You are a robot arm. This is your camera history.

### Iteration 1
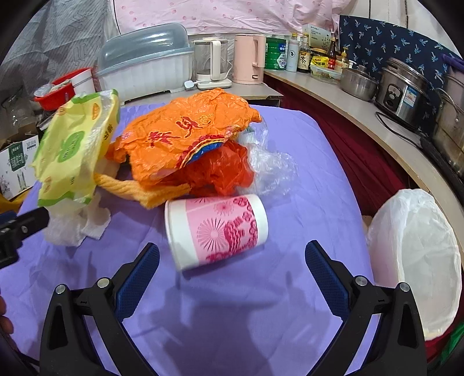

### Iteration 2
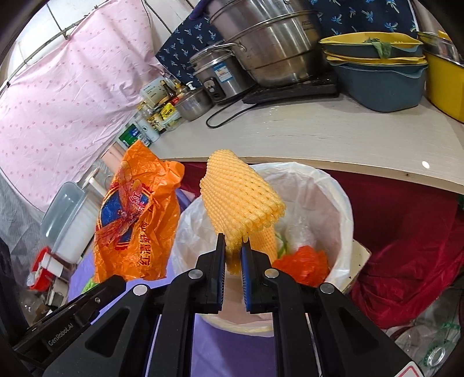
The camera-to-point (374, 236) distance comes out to 37.4 cm.
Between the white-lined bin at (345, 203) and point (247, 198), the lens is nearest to point (247, 198).
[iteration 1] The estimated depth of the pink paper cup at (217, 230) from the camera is 14.0 cm.
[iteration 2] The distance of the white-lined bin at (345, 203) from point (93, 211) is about 98.5 cm.
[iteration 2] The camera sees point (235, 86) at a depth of 60.1 cm.
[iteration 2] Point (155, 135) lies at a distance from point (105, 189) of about 44.3 cm.
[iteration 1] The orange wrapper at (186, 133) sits 14.8 cm from the camera.
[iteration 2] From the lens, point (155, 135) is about 97.0 cm away.
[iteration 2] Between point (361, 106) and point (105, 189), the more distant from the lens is point (105, 189).
